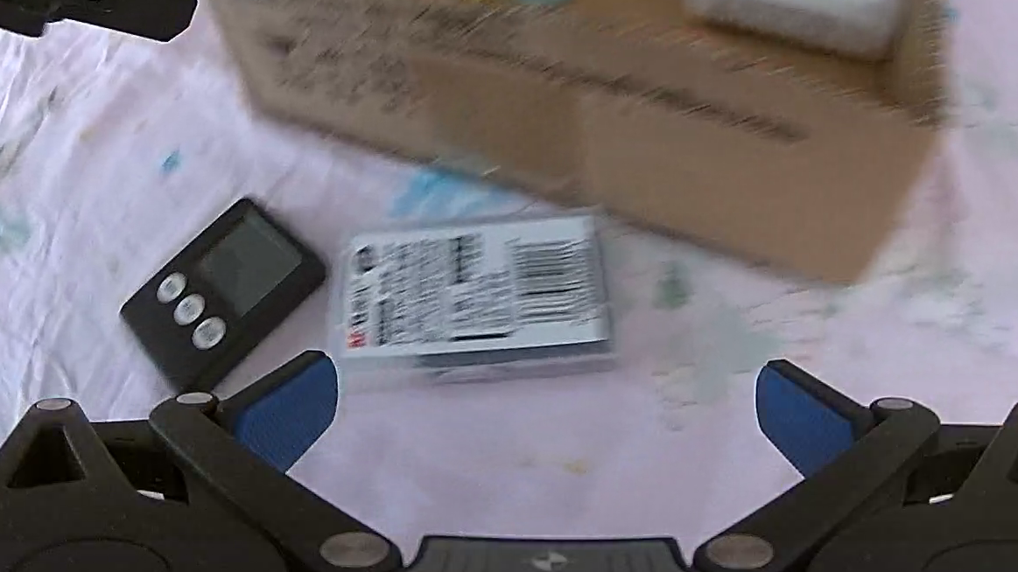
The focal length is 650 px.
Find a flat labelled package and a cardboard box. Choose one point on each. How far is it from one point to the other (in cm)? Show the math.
Flat labelled package: pixel (478, 298), depth: about 19.1 cm
Cardboard box: pixel (571, 109), depth: about 18.2 cm
Difference across the image: about 6.1 cm
Depth difference = 19.1 - 18.2 = 0.9 cm
Straight-line distance = sqrt(difference across the image^2 + depth difference^2) = sqrt(6.1^2 + 0.9^2) = 6.2 cm
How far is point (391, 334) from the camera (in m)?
0.184
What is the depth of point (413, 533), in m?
0.157
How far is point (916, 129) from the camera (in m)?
0.137
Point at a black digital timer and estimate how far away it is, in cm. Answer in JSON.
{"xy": [224, 280], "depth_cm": 19.9}
